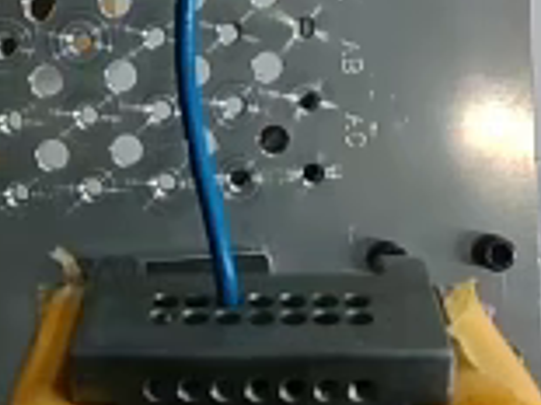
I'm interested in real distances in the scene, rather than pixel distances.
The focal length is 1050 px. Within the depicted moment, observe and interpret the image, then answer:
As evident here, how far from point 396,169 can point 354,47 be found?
0.116ft

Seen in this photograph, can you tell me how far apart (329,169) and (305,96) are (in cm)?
2.1

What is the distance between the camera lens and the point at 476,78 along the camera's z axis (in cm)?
28.7

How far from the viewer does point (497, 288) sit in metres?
0.293

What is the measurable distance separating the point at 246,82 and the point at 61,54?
50 millimetres

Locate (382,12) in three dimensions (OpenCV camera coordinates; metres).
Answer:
(0.030, -0.051, 0.283)

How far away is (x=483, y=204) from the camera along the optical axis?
291 millimetres

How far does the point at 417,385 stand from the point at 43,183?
18.9 centimetres

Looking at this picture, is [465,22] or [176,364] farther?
[465,22]

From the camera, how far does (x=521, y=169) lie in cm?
29.1

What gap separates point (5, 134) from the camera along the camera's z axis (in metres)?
0.279

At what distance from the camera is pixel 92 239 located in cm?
28.4

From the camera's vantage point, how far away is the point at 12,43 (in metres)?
0.277

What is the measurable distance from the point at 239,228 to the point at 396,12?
0.072 m

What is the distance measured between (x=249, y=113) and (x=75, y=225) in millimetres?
56

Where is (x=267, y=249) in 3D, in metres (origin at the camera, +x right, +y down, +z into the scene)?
(-0.001, 0.013, 0.288)

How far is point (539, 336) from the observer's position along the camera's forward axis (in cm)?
29.5

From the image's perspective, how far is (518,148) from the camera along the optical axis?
29.0 centimetres

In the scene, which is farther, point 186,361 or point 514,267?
point 514,267

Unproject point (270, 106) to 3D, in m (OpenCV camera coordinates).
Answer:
(0.000, -0.026, 0.284)

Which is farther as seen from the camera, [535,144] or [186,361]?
[535,144]
